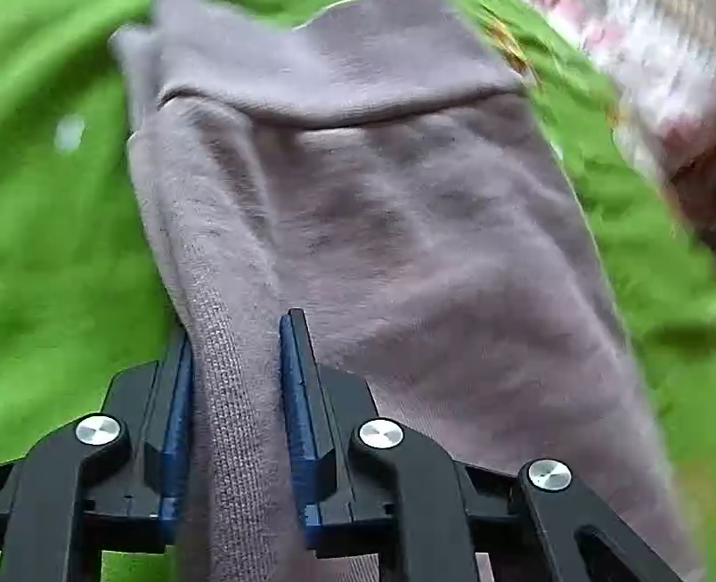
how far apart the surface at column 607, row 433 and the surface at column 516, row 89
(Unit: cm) 12.4
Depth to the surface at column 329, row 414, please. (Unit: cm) 9.0
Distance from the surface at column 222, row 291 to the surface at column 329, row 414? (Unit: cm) 3.8
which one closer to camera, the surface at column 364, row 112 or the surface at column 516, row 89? surface at column 364, row 112
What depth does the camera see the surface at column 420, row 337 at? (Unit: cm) 14.5
